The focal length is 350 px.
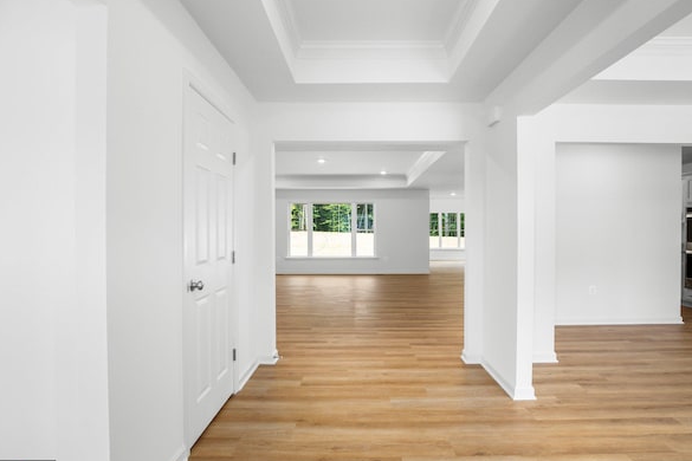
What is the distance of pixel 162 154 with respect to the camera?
5.81ft

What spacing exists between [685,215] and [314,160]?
650cm

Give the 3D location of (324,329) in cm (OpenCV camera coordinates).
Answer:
(-28, 129, 460)

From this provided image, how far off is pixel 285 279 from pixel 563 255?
6494 millimetres

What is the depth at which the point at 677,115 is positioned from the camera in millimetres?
3310

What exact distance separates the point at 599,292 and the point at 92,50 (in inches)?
222

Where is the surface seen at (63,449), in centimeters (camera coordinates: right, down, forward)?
(-123, 95, 154)

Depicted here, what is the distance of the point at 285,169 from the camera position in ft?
27.0

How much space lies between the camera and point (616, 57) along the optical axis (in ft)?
5.96

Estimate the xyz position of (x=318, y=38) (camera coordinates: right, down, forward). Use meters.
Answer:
(-0.21, -1.51, 2.80)

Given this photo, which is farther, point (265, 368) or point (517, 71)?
point (265, 368)

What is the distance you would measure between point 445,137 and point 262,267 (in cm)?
213

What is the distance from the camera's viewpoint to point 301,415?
8.01 feet

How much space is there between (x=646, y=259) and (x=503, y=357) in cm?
334

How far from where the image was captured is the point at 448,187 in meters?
10.1

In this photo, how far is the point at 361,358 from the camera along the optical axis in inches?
138

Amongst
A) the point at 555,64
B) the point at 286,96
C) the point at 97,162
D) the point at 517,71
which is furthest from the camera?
the point at 286,96

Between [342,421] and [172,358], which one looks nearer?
[172,358]

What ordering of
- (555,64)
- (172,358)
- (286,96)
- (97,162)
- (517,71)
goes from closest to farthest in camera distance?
(97,162) → (172,358) → (555,64) → (517,71) → (286,96)

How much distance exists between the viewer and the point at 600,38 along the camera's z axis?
5.87 feet

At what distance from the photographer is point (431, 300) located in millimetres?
6460

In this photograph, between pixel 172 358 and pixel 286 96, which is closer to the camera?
pixel 172 358

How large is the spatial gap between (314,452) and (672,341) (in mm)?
4397
